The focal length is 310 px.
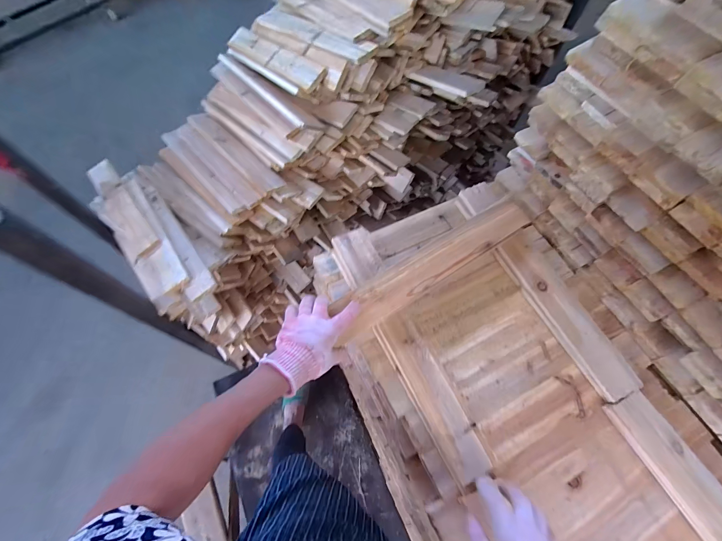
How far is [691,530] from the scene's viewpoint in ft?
1.60

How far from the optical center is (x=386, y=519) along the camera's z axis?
1071 millimetres

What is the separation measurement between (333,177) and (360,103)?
0.800 ft

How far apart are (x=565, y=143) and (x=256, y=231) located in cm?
79.4

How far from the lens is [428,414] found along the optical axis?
537 millimetres

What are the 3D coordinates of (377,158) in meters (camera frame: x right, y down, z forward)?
(0.052, -0.360, 0.994)

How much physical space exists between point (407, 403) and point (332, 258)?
32.0cm

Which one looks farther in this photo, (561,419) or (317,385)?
(317,385)

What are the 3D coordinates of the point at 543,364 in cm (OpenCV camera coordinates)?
(35.3, 18.2, 59.8)

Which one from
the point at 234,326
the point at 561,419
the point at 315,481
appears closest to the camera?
the point at 561,419

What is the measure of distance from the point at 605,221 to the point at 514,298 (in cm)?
21.3

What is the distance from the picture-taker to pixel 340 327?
514mm

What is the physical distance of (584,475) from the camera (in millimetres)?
527

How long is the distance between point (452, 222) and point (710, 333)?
0.47 meters

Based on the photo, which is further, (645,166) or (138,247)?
(138,247)

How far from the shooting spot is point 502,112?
128.7cm

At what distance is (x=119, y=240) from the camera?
3.075 feet

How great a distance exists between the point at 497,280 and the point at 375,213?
64.4cm

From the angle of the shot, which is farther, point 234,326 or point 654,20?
point 234,326

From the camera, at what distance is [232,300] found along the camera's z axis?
1.04 metres

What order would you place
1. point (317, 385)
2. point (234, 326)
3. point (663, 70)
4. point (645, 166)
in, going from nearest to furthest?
point (663, 70) < point (645, 166) < point (234, 326) < point (317, 385)

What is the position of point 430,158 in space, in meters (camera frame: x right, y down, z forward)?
(0.257, -0.418, 1.149)

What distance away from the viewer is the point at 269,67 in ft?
2.77
